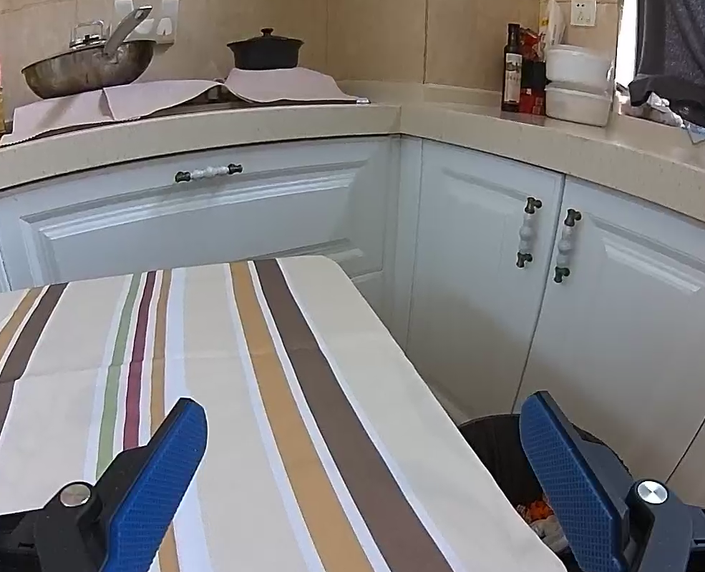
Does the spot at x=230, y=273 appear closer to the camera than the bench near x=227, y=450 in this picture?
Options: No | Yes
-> No
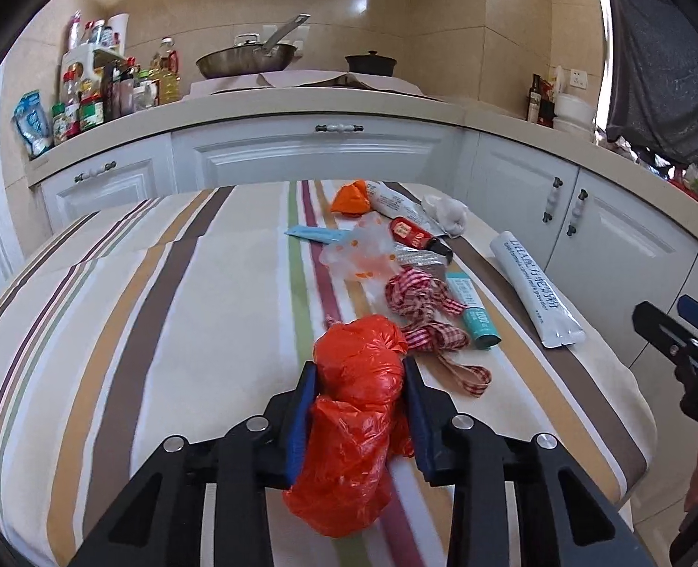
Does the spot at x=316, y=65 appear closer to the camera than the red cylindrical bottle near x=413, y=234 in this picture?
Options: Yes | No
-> No
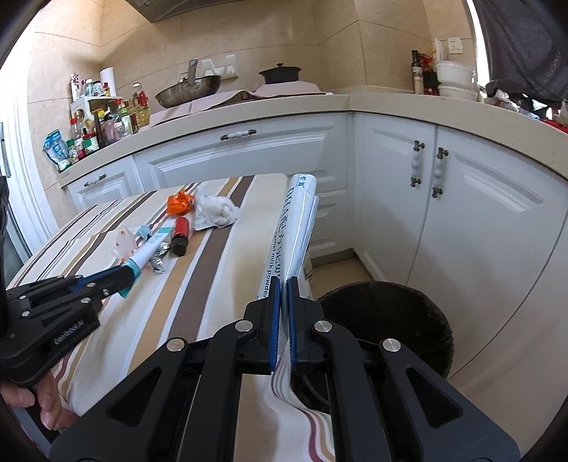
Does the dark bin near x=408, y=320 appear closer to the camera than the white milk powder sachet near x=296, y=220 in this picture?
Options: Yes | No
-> No
